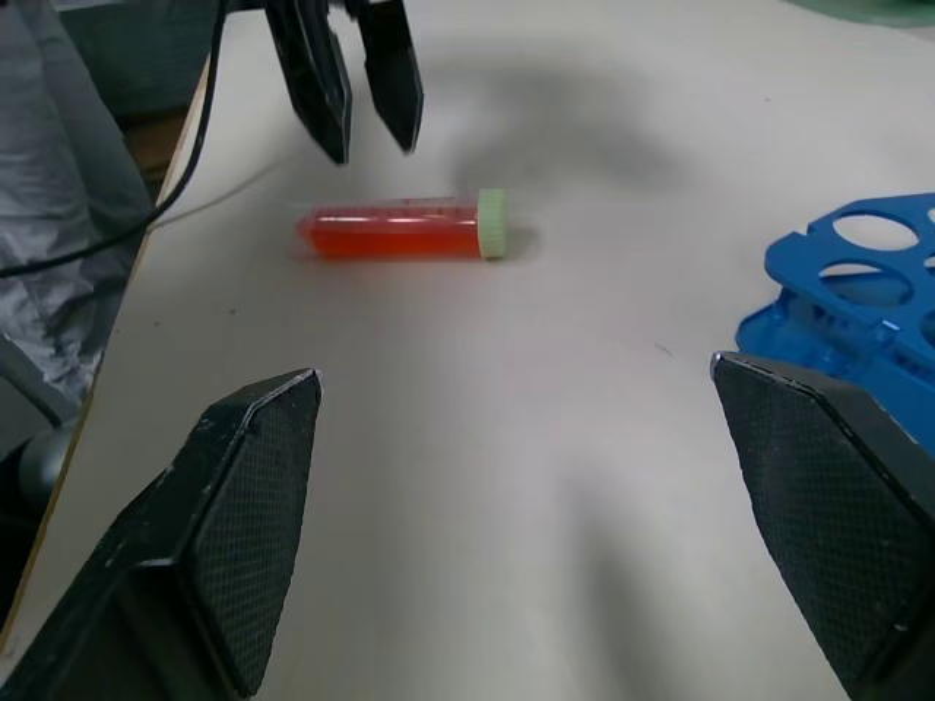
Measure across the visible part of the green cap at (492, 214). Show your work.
Real size ≈ 3.5 cm
Edges: (492, 189), (492, 257)
Size in pixels = 257 - 189 = 68 px
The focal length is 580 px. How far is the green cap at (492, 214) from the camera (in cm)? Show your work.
Distance from the camera = focal length · real size / size in pixels = 580 · 3.5 / 68 = 29.9 cm
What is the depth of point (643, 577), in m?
0.17
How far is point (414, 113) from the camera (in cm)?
29.6
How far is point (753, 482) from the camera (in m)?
0.09
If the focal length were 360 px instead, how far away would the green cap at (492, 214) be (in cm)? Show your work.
Distance from the camera = focal length · real size / size in pixels = 360 · 3.5 / 68 = 18.5 cm
